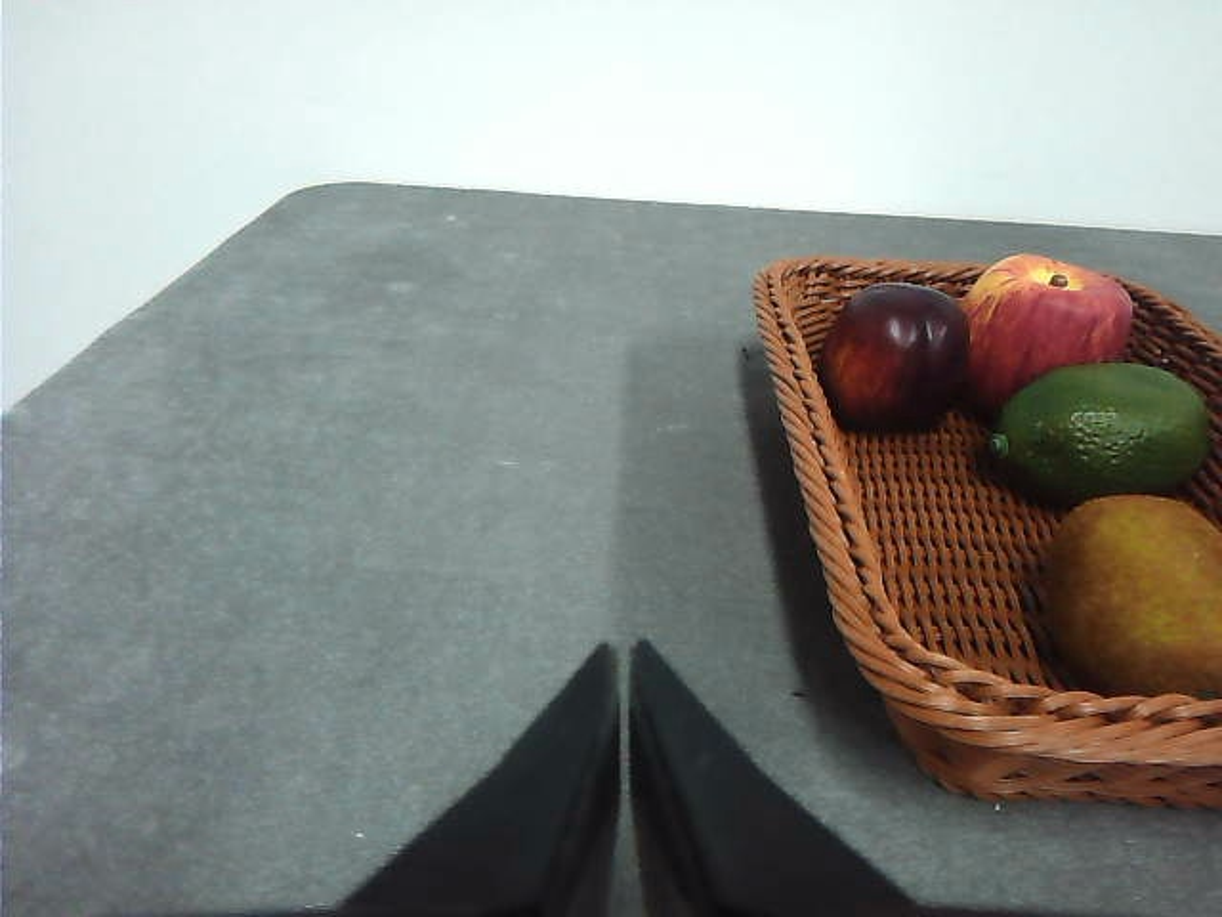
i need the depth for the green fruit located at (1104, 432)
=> 318 mm.
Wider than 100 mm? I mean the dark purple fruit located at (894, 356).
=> No.
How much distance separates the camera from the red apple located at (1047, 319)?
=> 357 mm.
